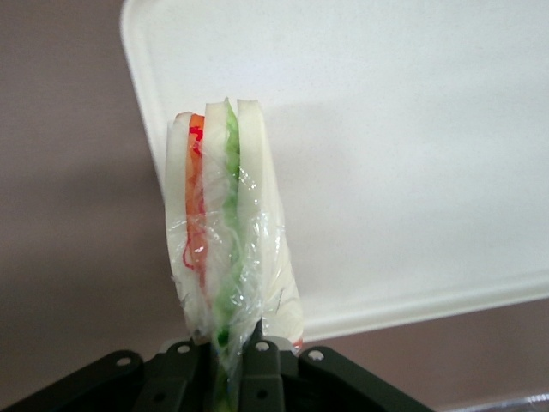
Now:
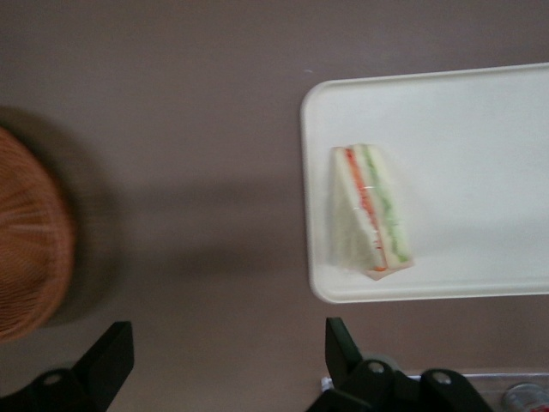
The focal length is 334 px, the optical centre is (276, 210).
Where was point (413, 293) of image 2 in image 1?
[366, 315]
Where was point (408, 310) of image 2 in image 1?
[361, 339]
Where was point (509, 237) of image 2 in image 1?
[496, 218]
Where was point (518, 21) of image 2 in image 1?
out of view
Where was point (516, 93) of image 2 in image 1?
out of view
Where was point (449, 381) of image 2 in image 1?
on the gripper
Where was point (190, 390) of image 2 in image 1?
out of view
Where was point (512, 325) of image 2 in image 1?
[506, 339]
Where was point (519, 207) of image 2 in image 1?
[509, 171]
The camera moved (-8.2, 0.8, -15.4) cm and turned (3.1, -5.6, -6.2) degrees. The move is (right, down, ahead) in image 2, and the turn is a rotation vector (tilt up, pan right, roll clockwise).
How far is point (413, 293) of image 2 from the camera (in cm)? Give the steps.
Same point in image 1: (366, 315)
Lens distortion: small
Without the rotation = (366, 315) rotated by (-3.1, 5.6, 6.2) degrees = (391, 350)
Disparity in y = 350 - 293 = 57 px
Pixels from centre = 350 - 210 = 140 px
Depth = (focal length × move down - pixels from centre × move ahead) / disparity = (334 × 0.8 - 140 × (-15.4)) / 57 = (267.2 - (-2156)) / 57 = 2423.2 / 57 = 42.5 cm
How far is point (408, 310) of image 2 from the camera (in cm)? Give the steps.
Same point in image 1: (361, 339)
Lens distortion: small
Without the rotation = (361, 339) rotated by (-3.1, 5.6, 6.2) degrees = (383, 375)
Disparity in y = 375 - 310 = 65 px
Pixels from centre = 375 - 210 = 165 px
Depth = (focal length × move down - pixels from centre × move ahead) / disparity = (334 × 0.8 - 165 × (-15.4)) / 65 = (267.2 - (-2541)) / 65 = 2808.2 / 65 = 43.2 cm
